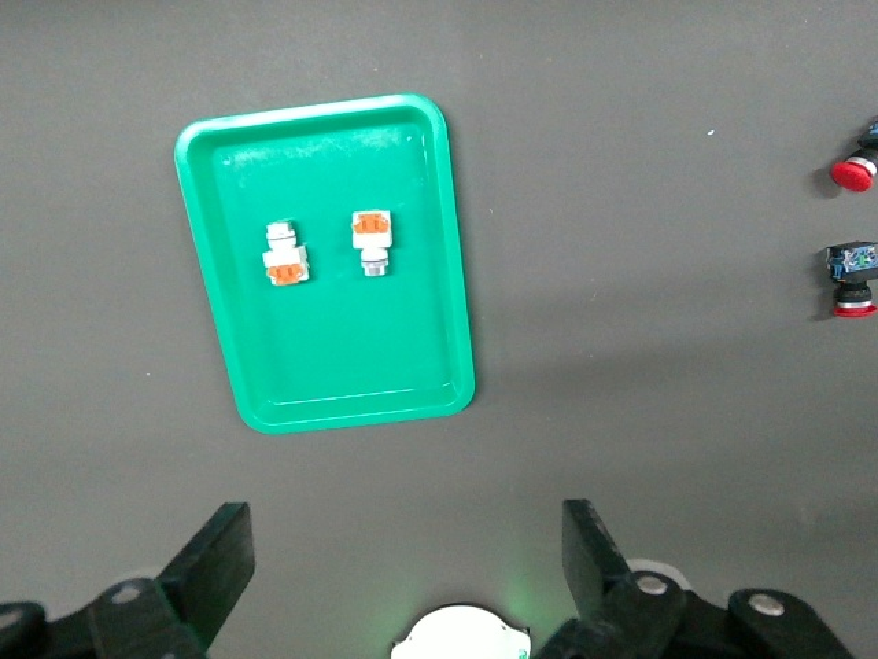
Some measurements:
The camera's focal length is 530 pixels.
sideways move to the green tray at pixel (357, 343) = 86 millimeters left
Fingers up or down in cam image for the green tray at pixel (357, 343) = up
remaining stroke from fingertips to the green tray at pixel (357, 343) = 430 millimeters
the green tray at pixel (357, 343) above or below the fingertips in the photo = above
